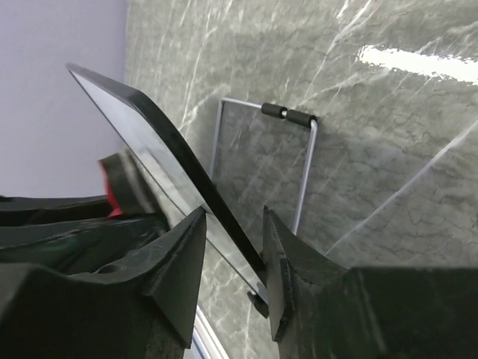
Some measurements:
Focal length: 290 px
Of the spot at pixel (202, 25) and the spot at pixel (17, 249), the spot at pixel (202, 25) is lower.
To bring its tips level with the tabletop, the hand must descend 9.9 cm.
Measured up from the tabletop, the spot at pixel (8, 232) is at 19.4 cm.
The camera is 17.8 cm above the tabletop.
